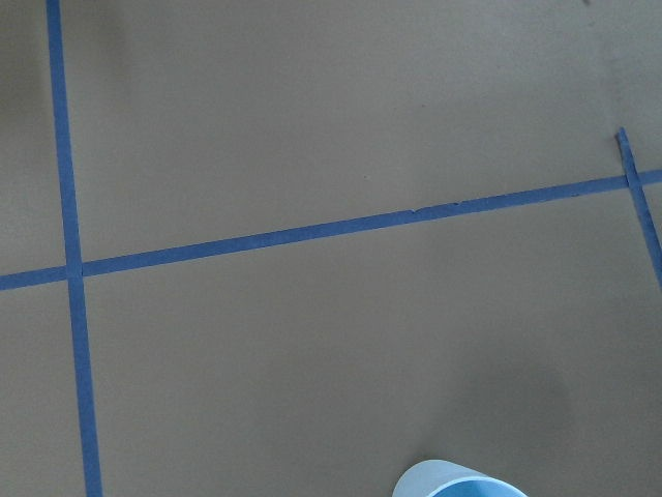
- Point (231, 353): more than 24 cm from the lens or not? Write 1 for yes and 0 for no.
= 1
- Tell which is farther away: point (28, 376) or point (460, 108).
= point (460, 108)
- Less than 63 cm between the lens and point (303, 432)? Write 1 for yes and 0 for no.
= 1
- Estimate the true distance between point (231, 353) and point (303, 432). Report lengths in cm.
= 6.9
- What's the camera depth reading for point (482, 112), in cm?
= 35.6
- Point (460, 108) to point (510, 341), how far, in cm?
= 17.1
